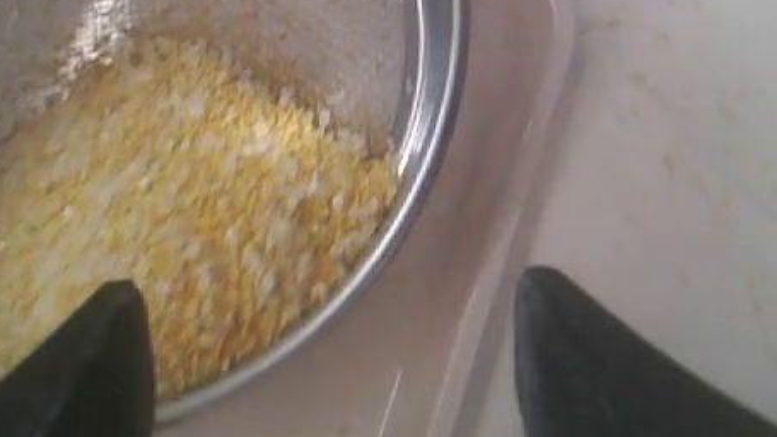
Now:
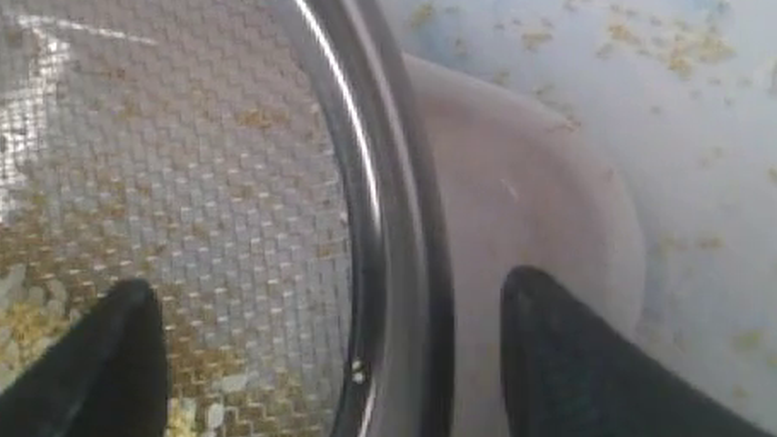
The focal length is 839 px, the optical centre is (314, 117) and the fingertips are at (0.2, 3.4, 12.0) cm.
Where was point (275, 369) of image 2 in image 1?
[355, 101]
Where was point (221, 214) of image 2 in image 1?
[320, 15]
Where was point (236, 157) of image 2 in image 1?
out of view
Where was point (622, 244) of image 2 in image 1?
[563, 24]
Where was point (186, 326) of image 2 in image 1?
[300, 79]
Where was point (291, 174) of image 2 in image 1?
out of view
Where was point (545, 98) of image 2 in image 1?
out of view
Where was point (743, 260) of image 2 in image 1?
[634, 33]
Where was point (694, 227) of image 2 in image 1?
[604, 15]
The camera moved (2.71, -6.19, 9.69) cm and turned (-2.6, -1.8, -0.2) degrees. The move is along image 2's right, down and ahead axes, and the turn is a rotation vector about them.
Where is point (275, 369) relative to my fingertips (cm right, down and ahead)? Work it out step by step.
Match in image 1: (355, 101)
Lens distortion: small
Without the rotation = (355, 101) rotated by (2.6, 1.8, 0.2) degrees = (382, 63)
Disparity in y = 63 − 369 = -306 px
Pixels from centre = 63 − 117 = -54 px
Depth = (focal length × move down − pixels from centre × move ahead) ÷ disparity = (839 × (-6.19) − (-54) × 9.69) ÷ (-306) = (-5193.41 − (-523.26)) ÷ (-306) = -4670.15 ÷ (-306) = 15.3 cm
Right of the camera = (x − centre x) × depth ÷ focal length = (275 − 314) × 15.3 ÷ 839 = -0.7 cm
Down from the camera = (y − centre y) × depth ÷ focal length = (369 − 117) × 15.3 ÷ 839 = 4.6 cm
From the fingertips = (right, down, depth) − fingertips = (-0.7, 4.6, 15.3) − (0.2, 3.4, 12.0) = (-0.9, 1.2, 3.3) cm
Between the fingers? no
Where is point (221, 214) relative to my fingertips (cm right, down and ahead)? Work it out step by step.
Match in image 1: (320, 15)
Lens distortion: small
Without the rotation = (320, 15) rotated by (2.6, 1.8, 0.2) degrees = (347, -24)
Disparity in y = -24 − 214 = -238 px
Pixels from centre = -24 − 117 = -141 px
Depth = (focal length × move down − pixels from centre × move ahead) ÷ disparity = (839 × (-6.19) − (-141) × 9.69) ÷ (-238) = (-5193.41 − (-1366.29)) ÷ (-238) = -3827.12 ÷ (-238) = 16.1 cm
Right of the camera = (x − centre x) × depth ÷ focal length = (221 − 314) × 16.1 ÷ 839 = -1.8 cm
Down from the camera = (y − centre y) × depth ÷ focal length = (214 − 117) × 16.1 ÷ 839 = 1.9 cm
From the fingertips = (right, down, depth) − fingertips = (-1.8, 1.9, 16.1) − (0.2, 3.4, 12.0) = (-2.0, -1.5, 4.1) cm
Between the fingers? no
